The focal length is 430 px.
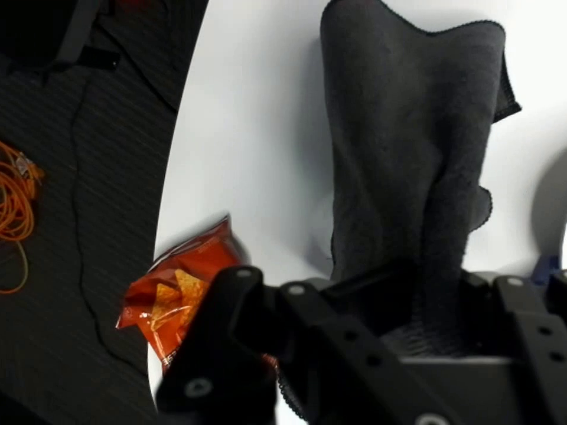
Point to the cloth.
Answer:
[406, 141]

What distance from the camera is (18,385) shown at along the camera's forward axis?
1563 mm

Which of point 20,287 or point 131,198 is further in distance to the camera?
point 20,287

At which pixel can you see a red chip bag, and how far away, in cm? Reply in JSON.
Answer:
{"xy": [182, 283], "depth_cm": 33.4}

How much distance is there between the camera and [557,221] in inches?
11.50

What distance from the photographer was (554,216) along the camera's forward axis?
29.2cm

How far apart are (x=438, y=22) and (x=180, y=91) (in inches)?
38.81

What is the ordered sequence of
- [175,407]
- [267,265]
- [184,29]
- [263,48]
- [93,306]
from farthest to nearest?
[93,306] → [184,29] → [267,265] → [263,48] → [175,407]

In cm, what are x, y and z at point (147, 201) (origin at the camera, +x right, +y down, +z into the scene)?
(-38.6, -3.1, 127.8)

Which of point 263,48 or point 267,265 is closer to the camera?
point 263,48

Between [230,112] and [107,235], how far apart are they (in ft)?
3.683

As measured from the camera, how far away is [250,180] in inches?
13.33

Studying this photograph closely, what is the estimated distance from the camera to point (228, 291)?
0.399 ft

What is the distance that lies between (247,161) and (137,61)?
0.987 metres

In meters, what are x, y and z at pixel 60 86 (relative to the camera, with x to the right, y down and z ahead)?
(-0.613, -0.349, 1.259)

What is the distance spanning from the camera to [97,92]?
1237 mm

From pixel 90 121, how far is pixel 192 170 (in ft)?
3.445

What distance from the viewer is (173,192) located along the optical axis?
0.355m

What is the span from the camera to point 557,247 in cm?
29.6
